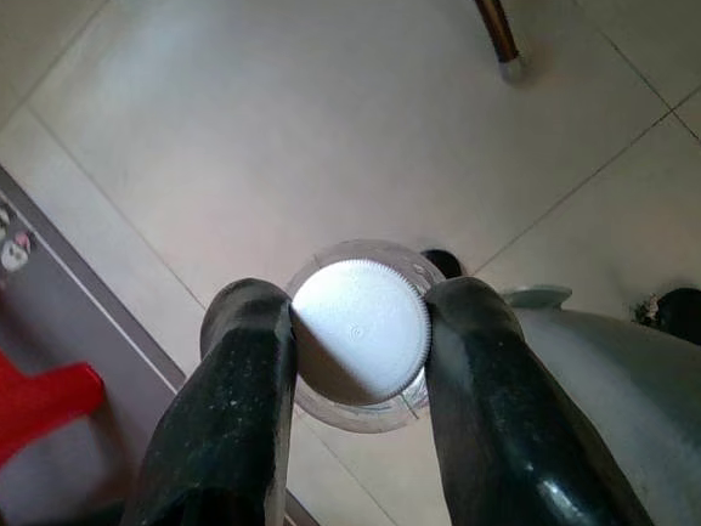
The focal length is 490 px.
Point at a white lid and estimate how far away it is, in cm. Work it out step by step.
Position in the image: (361, 322)
Endpoints: (353, 260), (371, 404)
Span in the image = √((371 − 353)² + (404 − 260)²) = 145 px
Real span ≈ 2.7 cm
Distance = focal length × real span ÷ span in the image = 490 × 2.7 ÷ 145 = 9.1 cm
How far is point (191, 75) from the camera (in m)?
0.66
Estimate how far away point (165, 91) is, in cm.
66.4
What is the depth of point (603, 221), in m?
0.60
